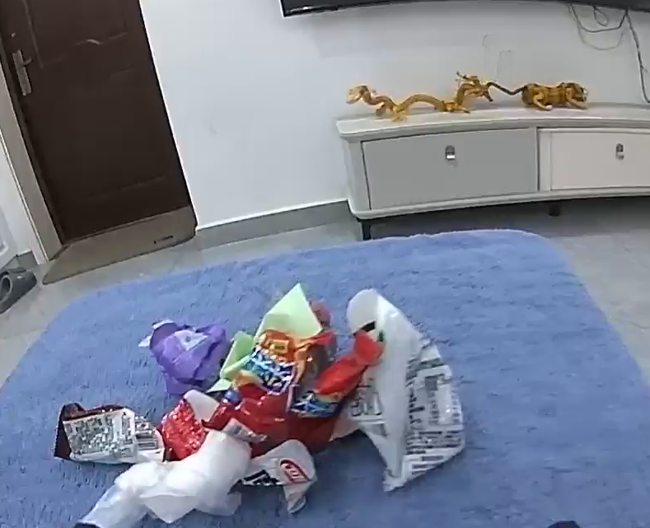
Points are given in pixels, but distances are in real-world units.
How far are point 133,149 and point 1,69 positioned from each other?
35.58 inches

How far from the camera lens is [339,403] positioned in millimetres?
258

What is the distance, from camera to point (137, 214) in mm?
2547

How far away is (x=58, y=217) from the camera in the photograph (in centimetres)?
254.0

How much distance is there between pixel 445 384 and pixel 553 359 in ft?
0.385

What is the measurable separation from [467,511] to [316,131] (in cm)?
167.7

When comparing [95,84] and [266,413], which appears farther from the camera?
[95,84]

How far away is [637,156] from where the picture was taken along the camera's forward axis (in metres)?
1.541

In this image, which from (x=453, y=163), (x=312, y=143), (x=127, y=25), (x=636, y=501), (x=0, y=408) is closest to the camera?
(x=636, y=501)

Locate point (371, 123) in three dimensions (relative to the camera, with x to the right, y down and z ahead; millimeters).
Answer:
(146, -462, 1600)

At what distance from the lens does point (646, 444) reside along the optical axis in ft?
0.823

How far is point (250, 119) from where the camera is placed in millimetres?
1780

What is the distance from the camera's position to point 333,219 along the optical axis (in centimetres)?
193.3

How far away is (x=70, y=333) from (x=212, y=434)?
35.0cm

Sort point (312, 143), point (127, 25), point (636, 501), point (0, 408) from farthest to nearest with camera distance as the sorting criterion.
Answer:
point (127, 25)
point (312, 143)
point (0, 408)
point (636, 501)

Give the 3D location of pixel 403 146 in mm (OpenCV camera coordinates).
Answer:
(239, -373, 1541)

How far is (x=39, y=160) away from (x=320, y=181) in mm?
1615

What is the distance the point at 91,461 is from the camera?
0.314 m

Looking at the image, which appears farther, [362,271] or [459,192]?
[459,192]

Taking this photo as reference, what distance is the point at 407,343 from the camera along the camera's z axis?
25.6 centimetres

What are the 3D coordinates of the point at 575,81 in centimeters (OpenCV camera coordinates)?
(93.5, -74.6, 169.3)

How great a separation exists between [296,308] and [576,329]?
0.748 feet

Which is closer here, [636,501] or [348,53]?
[636,501]
